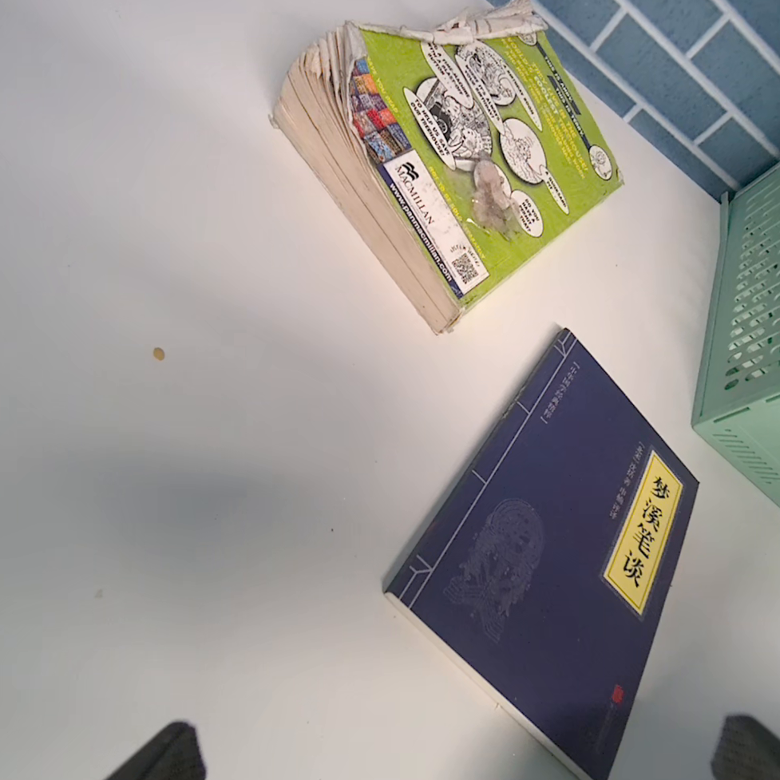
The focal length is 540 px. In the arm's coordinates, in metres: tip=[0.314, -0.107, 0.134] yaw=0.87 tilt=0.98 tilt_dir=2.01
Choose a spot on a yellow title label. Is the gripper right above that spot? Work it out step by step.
Yellow title label: pixel (649, 523)
Spot straight below the gripper: (276, 692)
Error right in the picture ≈ 0.200 m
Error up in the picture ≈ 0.077 m
Picture right, in the arm's axes = (cos(yaw), sin(yaw)) = (cos(0.87), sin(0.87)) = (0.645, 0.764)
Picture up, in the arm's axes = (-sin(yaw), cos(yaw)) = (-0.764, 0.645)
Move = error right · picture right + error up · picture up = 0.200 · (0.645, 0.764) + 0.077 · (-0.764, 0.645) = (0.070, 0.202) m
Target = tip + move = (0.314, -0.107) + (0.070, 0.202) = (0.384, 0.095) m
Distance to move = √(0.070² + 0.202²) = 0.214 m
Lined up (within 0.02 m)? 0.214 ≥ 0.02, so no
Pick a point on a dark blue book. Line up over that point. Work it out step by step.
Dark blue book: pixel (532, 580)
Spot straight below the gripper: (276, 692)
Error right in the picture ≈ 0.114 m
Error up in the picture ≈ 0.042 m
Picture right, in the arm's axes = (cos(yaw), sin(yaw)) = (cos(0.87), sin(0.87)) = (0.645, 0.764)
Picture up, in the arm's axes = (-sin(yaw), cos(yaw)) = (-0.764, 0.645)
Move = error right · picture right + error up · picture up = 0.114 · (0.645, 0.764) + 0.042 · (-0.764, 0.645) = (0.041, 0.114) m
Target = tip + move = (0.314, -0.107) + (0.041, 0.114) = (0.355, 0.007) m
Distance to move = √(0.041² + 0.114²) = 0.121 m
Lined up before moving (within 0.02 m)? 0.121 ≥ 0.02, so no
